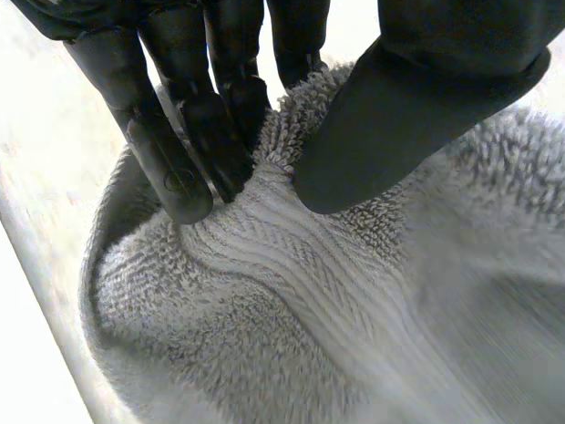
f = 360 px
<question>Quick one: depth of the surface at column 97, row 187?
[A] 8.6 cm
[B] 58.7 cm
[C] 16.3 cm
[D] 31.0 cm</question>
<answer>[B] 58.7 cm</answer>
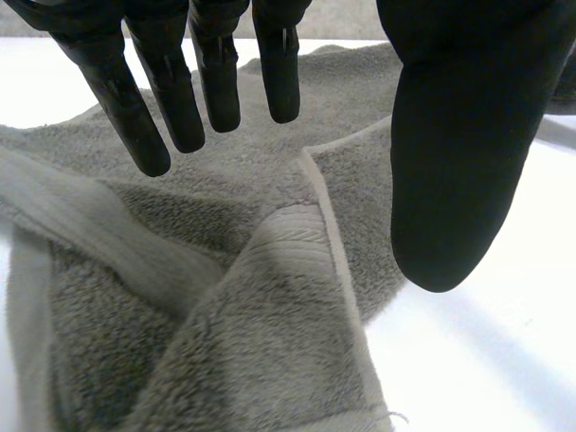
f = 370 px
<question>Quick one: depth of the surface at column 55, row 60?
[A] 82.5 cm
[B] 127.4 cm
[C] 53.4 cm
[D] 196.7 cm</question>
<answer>[C] 53.4 cm</answer>
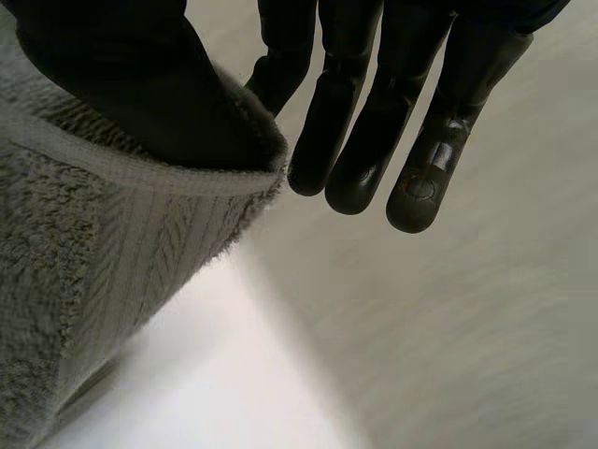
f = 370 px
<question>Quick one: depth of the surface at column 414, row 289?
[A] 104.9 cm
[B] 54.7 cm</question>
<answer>[B] 54.7 cm</answer>
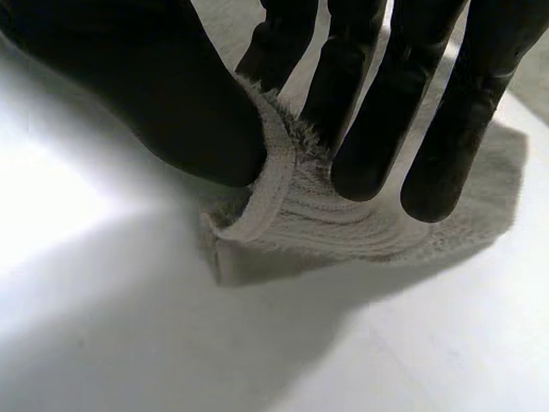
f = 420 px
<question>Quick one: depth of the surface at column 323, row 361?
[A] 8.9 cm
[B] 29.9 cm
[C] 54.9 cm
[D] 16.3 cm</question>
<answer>[D] 16.3 cm</answer>
